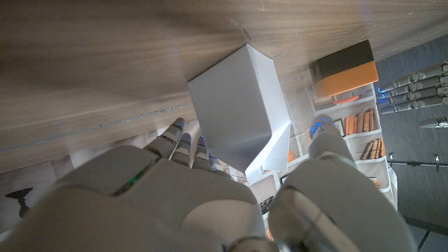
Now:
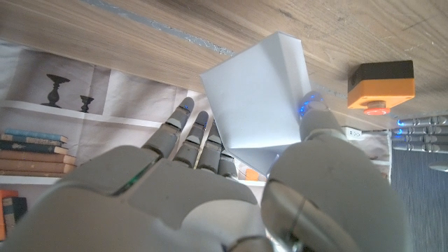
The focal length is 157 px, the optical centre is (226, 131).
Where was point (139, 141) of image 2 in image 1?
hidden
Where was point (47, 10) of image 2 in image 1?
out of view
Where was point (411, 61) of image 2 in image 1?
[367, 42]
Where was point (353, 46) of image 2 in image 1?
[303, 57]
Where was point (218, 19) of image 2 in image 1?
[146, 103]
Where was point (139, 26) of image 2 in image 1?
[68, 136]
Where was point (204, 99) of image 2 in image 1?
hidden
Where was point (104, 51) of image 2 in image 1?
[50, 153]
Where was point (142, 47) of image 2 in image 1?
[86, 138]
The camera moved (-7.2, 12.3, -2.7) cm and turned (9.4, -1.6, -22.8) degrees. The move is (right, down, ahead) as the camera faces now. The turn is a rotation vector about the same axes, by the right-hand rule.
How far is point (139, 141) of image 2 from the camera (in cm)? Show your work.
Same point in image 1: hidden, so can't triangulate
Depth ≈ 47.4 cm
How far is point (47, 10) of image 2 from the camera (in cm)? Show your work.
Same point in image 1: out of view, so can't triangulate
Depth ≈ 26.0 cm
